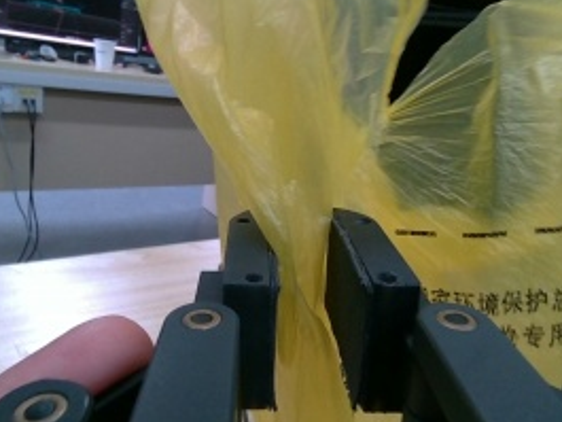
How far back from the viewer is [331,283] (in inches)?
3.99

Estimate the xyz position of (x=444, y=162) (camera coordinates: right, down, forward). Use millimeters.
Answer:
(56, -17, 162)

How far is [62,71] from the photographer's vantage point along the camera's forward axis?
142.3 cm

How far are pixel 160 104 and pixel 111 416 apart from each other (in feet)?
5.512

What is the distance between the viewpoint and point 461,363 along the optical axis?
64mm

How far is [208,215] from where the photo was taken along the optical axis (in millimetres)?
2449

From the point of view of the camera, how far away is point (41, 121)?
1434 mm

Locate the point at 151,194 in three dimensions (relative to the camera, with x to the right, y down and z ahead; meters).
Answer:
(-0.736, -0.096, 2.586)

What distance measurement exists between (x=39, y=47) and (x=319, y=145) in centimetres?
180.9

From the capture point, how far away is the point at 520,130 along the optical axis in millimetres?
157

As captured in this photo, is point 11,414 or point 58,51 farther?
point 58,51

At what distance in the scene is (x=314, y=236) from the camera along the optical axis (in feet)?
0.362

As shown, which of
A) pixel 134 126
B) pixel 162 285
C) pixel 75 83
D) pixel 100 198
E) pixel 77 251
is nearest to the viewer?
pixel 162 285

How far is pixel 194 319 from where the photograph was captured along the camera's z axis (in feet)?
0.234

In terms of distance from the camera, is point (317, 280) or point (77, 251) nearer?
point (317, 280)

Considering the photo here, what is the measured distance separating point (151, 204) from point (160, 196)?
0.148 metres

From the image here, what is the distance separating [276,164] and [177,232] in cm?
213.1

